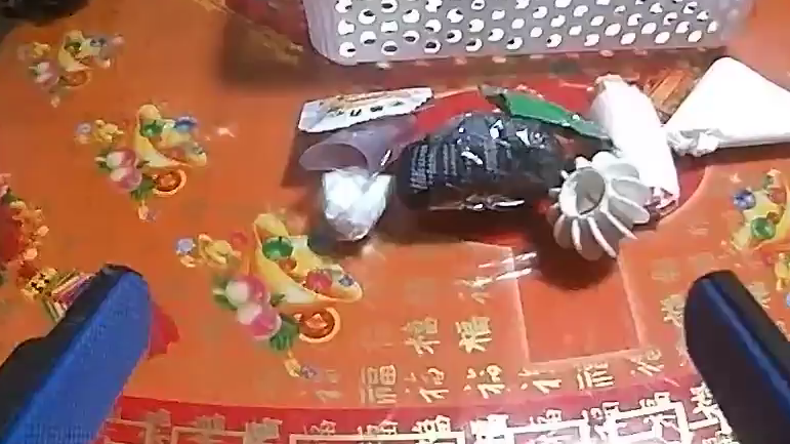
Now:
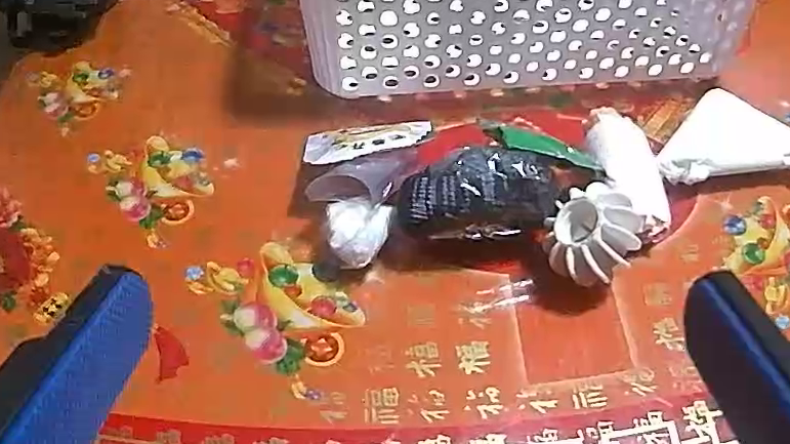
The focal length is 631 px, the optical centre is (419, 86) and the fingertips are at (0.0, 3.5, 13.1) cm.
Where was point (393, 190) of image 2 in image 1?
[392, 158]
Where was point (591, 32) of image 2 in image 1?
out of view
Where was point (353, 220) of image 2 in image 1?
[350, 190]
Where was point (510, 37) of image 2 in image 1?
[513, 2]
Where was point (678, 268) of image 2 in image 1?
[686, 242]
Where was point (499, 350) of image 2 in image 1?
[501, 326]
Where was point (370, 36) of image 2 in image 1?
[369, 0]
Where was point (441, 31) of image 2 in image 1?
out of view
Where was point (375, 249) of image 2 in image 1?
[372, 220]
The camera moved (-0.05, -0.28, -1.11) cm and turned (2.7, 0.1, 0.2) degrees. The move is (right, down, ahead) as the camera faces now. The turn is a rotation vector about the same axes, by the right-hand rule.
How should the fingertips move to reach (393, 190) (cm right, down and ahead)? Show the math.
In image 1: (392, 158)
Lens distortion: small
Without the rotation = (392, 158) rotated by (-2.7, -0.1, -0.2) degrees = (391, 188)
Disparity in x = 391 - 393 = -2 px, too small to triangulate
Estimated depth: about 28.1 cm
Right of the camera = (x - centre x) * depth / focal length = (393 - 419) * 28.1 / 631 = -1.2 cm
Down from the camera = (y - centre y) * depth / focal length = (190 - 86) * 28.1 / 631 = 4.6 cm
From the fingertips = (right, down, depth) - fingertips = (-1.2, 4.6, 28.1) - (0.0, 3.5, 13.1) = (-1.2, 1.1, 15.0) cm
If I closed now, would that point be between the fingertips? no
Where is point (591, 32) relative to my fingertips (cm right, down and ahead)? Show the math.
In image 1: out of view, so can't triangulate
Estimated depth: about 34.5 cm
Right of the camera: about 9.7 cm
Down from the camera: about -3.1 cm
From the fingertips = (right, down, depth) - fingertips = (9.7, -3.1, 34.5) - (0.0, 3.5, 13.1) = (9.7, -6.6, 21.4) cm
If I closed now, would that point be between the fingertips? no
